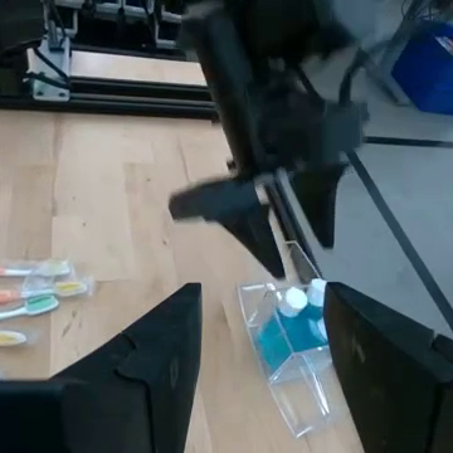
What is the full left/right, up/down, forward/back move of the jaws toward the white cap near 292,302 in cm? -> Right: 5.5 centimeters; down: 14.7 centimeters; forward: 24.5 centimeters
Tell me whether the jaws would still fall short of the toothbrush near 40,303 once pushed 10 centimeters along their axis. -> Yes
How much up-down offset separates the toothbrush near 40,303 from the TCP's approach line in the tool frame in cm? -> Down: 16.2 centimeters
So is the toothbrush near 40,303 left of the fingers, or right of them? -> Left
